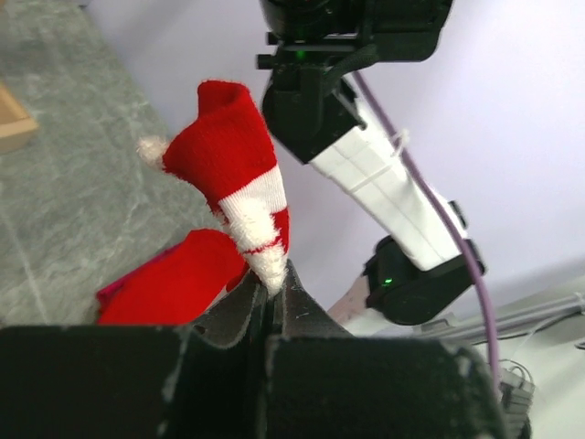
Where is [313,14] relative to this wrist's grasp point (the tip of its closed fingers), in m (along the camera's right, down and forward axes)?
(0.020, -0.147, 0.072)

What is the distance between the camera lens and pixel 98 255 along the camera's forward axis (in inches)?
19.86

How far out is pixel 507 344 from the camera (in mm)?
784

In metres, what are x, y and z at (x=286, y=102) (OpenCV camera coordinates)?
(-0.003, -0.081, 0.242)

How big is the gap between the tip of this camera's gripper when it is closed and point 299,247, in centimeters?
69.5

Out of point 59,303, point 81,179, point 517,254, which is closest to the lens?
point 59,303

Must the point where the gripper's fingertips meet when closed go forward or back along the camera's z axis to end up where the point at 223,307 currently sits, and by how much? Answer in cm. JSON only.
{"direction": "back", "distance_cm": 5.8}

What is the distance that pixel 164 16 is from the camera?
2.261 feet

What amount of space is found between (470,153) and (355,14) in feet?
1.712

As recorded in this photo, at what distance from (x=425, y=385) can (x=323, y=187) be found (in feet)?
2.410

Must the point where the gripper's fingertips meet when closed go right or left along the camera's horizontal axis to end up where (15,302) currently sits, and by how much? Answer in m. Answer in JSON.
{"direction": "left", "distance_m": 0.305}

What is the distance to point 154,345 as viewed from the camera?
0.107ft

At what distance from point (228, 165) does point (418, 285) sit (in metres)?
0.308

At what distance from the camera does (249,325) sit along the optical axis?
0.080 metres

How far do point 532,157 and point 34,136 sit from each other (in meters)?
0.815

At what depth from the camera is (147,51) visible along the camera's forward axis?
2.384 feet

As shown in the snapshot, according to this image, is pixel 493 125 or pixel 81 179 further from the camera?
pixel 493 125

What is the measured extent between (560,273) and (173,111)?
881 mm

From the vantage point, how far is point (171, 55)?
0.717m

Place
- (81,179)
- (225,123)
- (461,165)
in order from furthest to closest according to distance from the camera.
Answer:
(461,165), (81,179), (225,123)

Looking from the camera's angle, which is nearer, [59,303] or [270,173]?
[270,173]

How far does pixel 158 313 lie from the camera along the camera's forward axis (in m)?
0.494

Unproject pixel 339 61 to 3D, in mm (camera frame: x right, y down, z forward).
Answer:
(32, -107, 238)

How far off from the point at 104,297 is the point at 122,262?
72 millimetres

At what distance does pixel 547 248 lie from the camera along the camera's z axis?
2.335ft

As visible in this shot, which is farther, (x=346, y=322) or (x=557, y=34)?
(x=557, y=34)

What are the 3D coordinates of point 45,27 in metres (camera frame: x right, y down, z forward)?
(-0.416, -0.328, 0.599)
